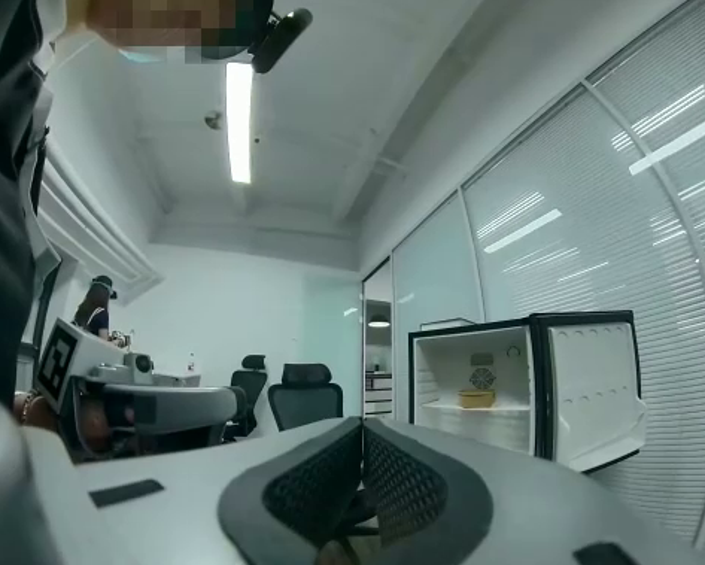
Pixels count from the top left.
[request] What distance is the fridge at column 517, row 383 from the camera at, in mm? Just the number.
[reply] 629
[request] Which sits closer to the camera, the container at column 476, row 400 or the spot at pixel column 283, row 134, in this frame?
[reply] container at column 476, row 400
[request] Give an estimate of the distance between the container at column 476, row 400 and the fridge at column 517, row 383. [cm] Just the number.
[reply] 21.1
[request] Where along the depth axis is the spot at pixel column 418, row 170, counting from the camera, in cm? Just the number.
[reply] 221.9
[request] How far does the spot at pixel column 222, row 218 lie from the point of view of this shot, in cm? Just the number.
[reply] 309.4
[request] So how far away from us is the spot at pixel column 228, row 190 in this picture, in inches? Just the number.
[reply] 115.5
